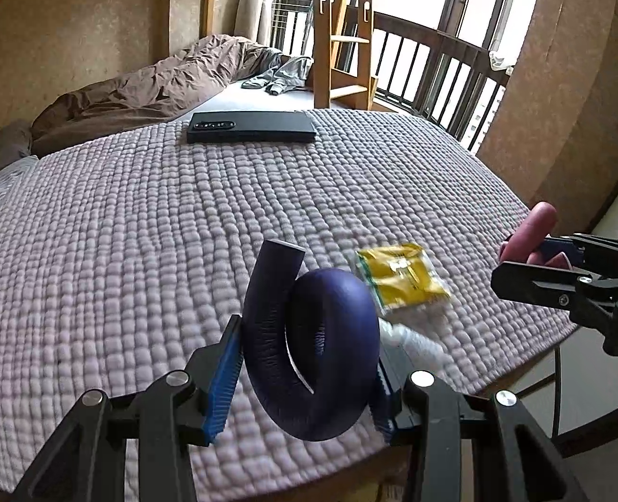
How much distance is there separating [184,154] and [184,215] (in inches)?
3.69

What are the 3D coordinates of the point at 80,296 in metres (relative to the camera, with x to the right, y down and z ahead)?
(-0.147, 0.029, 0.147)

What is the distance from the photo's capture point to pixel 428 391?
6.9 centimetres

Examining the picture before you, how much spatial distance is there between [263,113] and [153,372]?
11.59 inches

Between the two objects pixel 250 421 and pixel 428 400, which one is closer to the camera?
pixel 428 400

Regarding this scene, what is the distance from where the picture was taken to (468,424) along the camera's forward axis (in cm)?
6.2

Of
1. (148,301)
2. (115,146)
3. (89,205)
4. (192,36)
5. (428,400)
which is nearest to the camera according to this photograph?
(428,400)

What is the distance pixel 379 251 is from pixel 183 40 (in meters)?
2.371

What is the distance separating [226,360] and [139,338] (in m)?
0.088

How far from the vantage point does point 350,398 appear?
7.8 cm

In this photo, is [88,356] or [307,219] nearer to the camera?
[88,356]

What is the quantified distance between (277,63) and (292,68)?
15.3cm

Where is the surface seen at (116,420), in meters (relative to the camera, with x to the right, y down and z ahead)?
(-0.052, 0.047, 0.058)

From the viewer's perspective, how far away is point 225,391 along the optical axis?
81 millimetres

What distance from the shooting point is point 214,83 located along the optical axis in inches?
55.79

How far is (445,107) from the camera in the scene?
5.017 feet

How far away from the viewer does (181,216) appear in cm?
20.7

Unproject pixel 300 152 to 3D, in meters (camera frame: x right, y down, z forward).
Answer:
(-0.008, -0.102, 0.294)

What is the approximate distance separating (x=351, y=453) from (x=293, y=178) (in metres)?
0.220

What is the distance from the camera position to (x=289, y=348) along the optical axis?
4.05 inches

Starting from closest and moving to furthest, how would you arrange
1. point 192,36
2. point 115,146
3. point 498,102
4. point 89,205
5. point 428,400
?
1. point 428,400
2. point 89,205
3. point 115,146
4. point 498,102
5. point 192,36

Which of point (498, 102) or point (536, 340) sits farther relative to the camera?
point (498, 102)

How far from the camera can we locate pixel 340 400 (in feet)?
0.255
